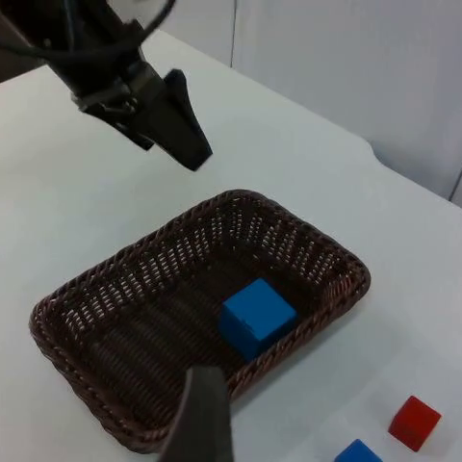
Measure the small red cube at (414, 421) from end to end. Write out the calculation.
Real size ~ 3.8 cm
Edge pixels: (401, 441), (426, 405)
Size in pixels = sqrt((426 - 401)**2 + (441 - 405)**2) = 44 px
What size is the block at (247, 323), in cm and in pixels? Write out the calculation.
Real size ~ 6.8 cm
Edge pixels: (227, 340), (280, 297)
Size in pixels = sqrt((280 - 227)**2 + (340 - 297)**2) = 68 px
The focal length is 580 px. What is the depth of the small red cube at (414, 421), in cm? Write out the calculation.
Depth = focal length * real size / size in pixels = 580 * 3.8 / 44 = 50.1 cm
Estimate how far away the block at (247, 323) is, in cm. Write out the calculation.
Depth = focal length * real size / size in pixels = 580 * 6.8 / 68 = 58.0 cm
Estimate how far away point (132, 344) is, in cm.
58.5
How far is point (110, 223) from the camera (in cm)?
72.9
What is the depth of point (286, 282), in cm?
64.5
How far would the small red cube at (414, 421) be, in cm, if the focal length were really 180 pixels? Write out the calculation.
Depth = focal length * real size / size in pixels = 180 * 3.8 / 44 = 15.5 cm
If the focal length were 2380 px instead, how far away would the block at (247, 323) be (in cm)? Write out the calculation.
Depth = focal length * real size / size in pixels = 2380 * 6.8 / 68 = 238.0 cm
